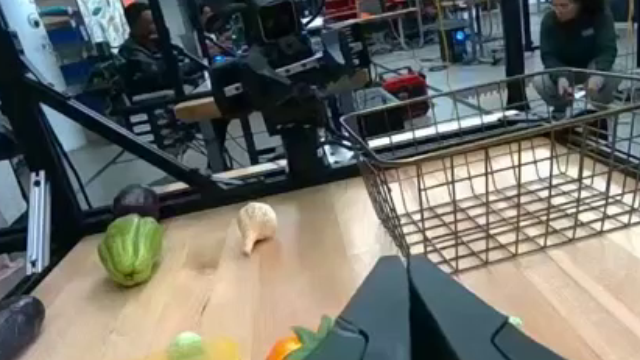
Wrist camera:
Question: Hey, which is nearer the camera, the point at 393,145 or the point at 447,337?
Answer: point at 447,337

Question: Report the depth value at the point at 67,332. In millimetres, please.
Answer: 479

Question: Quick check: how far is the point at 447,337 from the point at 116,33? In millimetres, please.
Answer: 4426

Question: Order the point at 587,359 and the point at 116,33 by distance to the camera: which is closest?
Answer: point at 587,359

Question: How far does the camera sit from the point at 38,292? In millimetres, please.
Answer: 606

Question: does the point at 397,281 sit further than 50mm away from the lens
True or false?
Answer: true

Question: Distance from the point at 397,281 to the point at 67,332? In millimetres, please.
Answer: 477

